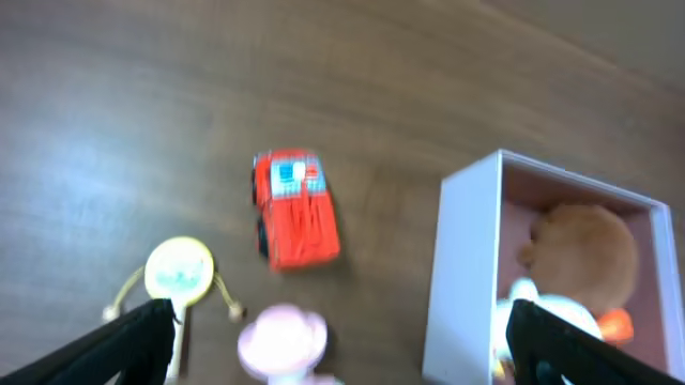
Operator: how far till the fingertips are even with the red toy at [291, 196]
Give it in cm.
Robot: ~15.4 cm.
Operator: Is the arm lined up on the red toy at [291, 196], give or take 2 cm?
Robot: No.
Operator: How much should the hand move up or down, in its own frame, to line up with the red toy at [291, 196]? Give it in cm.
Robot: Down by 4.0 cm.
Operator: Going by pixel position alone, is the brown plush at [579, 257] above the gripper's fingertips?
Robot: Yes.
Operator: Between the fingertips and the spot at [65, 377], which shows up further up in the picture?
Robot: The fingertips.
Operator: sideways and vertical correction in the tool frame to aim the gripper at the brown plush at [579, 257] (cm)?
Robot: Right by 21.1 cm / down by 11.4 cm.
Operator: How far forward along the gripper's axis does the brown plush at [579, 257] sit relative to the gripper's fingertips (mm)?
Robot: ~181 mm.
